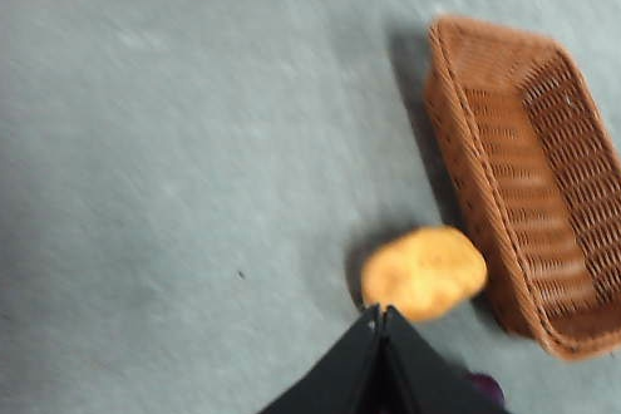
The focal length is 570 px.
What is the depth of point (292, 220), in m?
0.376
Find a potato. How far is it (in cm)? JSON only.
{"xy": [424, 272], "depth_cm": 34.9}
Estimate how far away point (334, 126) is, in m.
0.433
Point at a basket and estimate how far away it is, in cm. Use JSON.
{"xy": [547, 186], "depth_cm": 54.1}
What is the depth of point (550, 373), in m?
0.449
